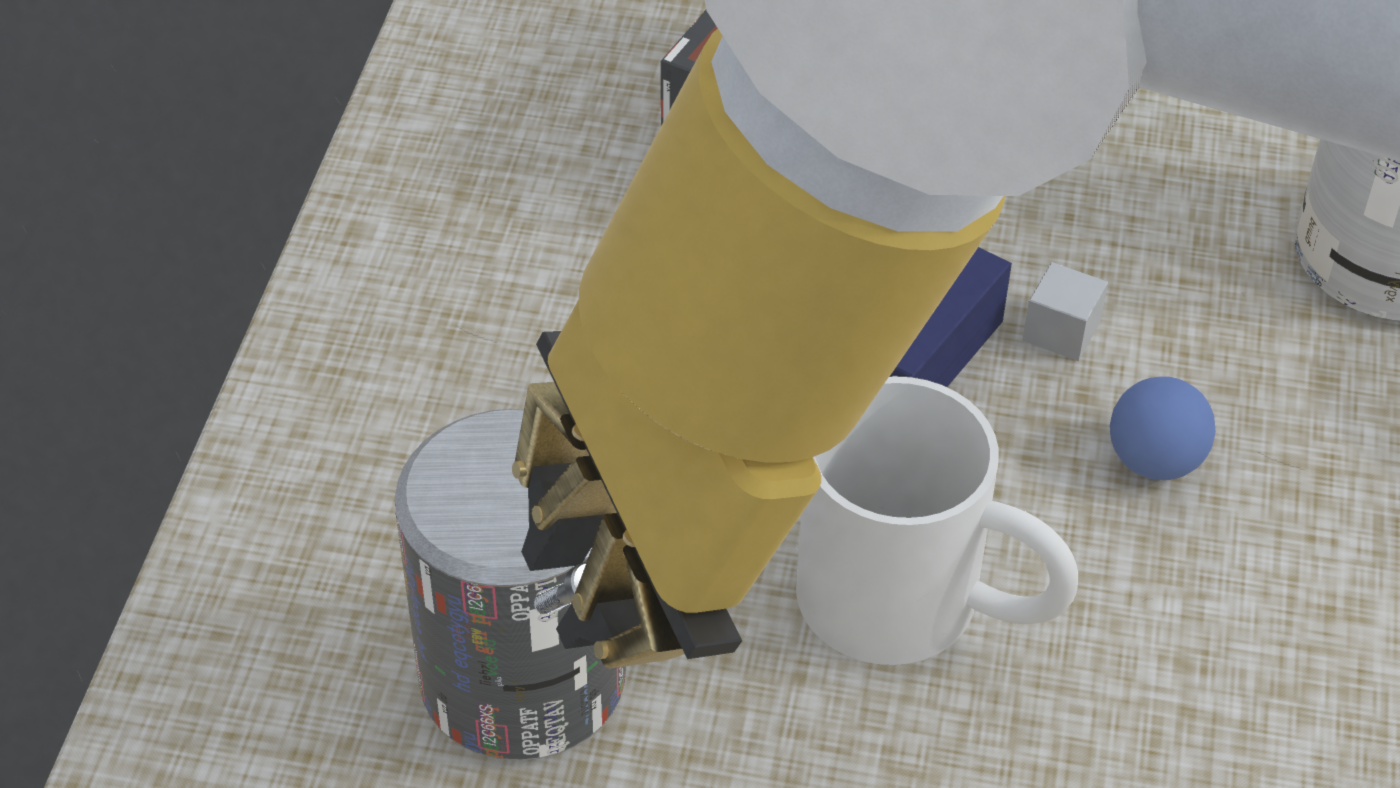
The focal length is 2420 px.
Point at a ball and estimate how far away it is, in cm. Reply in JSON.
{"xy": [1162, 428], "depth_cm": 90.5}
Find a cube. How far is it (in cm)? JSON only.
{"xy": [1064, 311], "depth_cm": 95.9}
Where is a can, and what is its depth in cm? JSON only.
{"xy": [485, 602], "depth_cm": 77.3}
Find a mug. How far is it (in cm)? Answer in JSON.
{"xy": [916, 563], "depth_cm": 83.1}
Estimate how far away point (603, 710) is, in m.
0.846
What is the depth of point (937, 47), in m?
0.457
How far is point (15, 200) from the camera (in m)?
2.106
